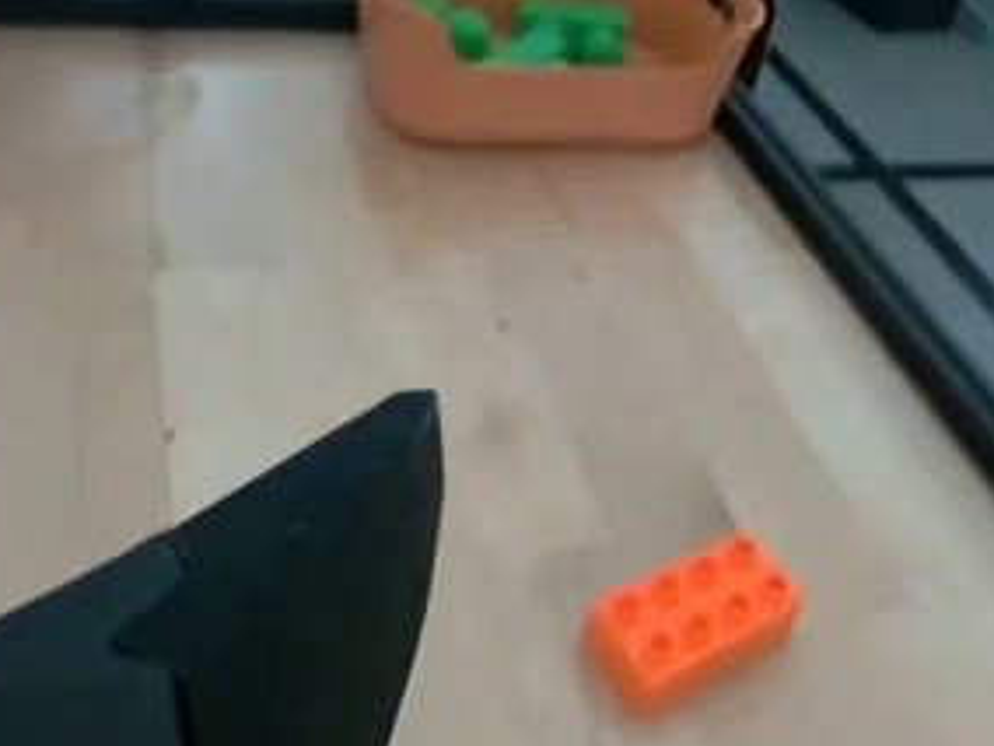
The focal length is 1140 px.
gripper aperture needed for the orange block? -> I'd say 1.4in.
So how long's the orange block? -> About 2.6in, I think.
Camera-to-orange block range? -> Looks like 13.3in.
